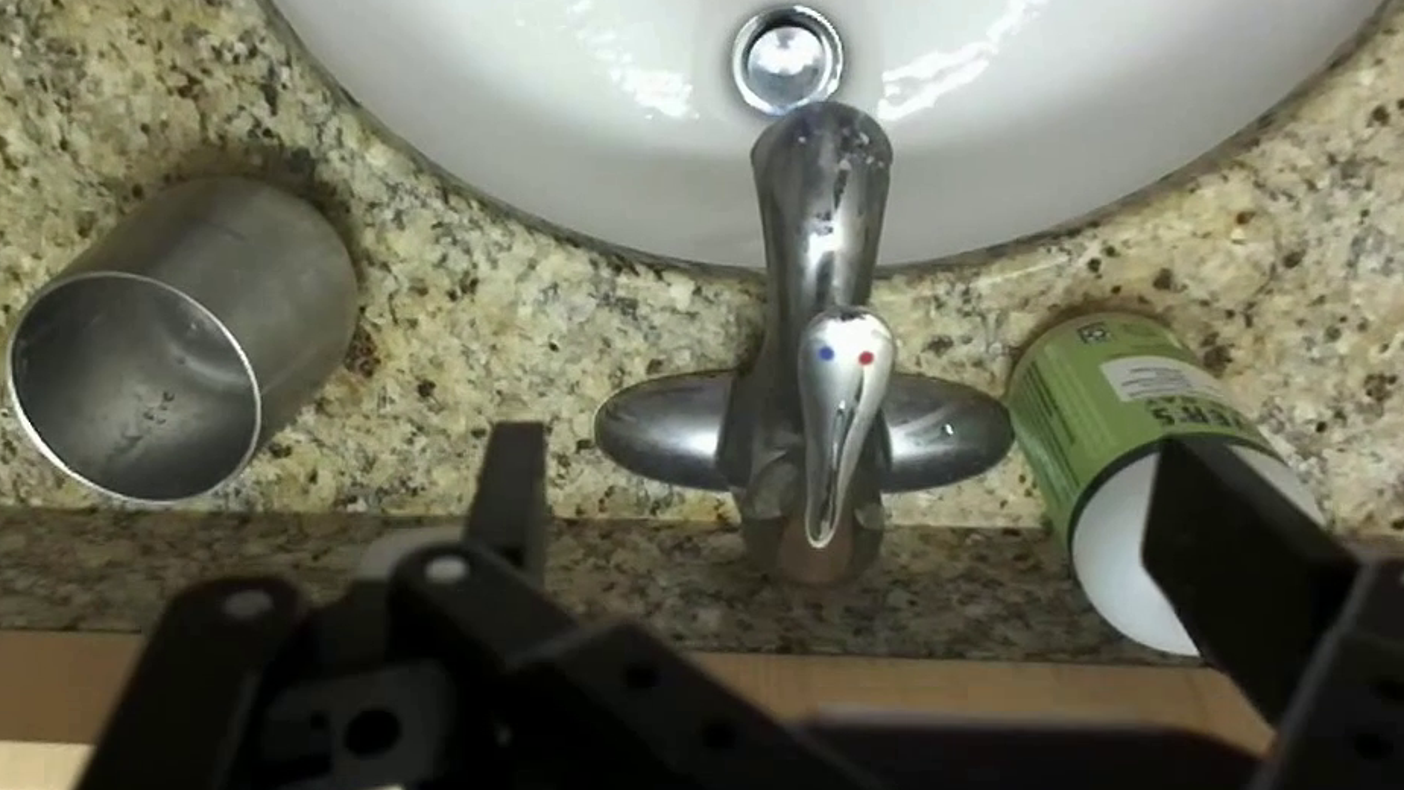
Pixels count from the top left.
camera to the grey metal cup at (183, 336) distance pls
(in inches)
15.5 inches
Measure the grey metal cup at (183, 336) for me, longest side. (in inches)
4.6 inches
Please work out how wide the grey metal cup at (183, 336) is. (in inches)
3.0 inches
